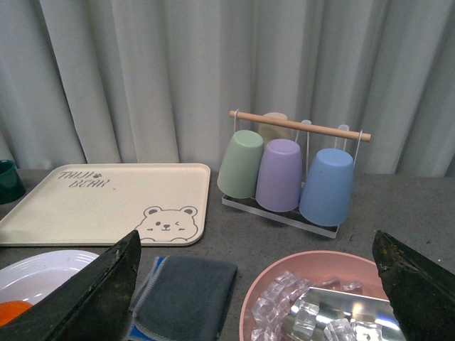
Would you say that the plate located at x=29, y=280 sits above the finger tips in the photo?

No

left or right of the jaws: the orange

Left

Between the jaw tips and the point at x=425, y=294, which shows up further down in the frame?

The point at x=425, y=294

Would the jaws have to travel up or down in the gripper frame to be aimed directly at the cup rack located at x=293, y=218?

Down

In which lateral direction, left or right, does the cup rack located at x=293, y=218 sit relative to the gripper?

Right

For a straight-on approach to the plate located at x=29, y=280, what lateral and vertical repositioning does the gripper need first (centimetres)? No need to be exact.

29 cm to the left and 26 cm down

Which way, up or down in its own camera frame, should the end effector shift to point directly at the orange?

Down

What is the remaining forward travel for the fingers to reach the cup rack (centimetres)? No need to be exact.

33 cm

